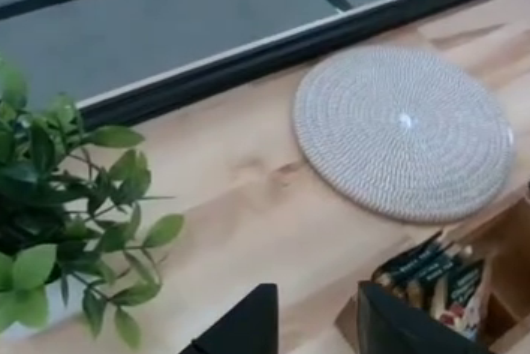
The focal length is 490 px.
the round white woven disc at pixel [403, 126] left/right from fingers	right 99 millimetres
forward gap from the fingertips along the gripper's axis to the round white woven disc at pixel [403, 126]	332 millimetres
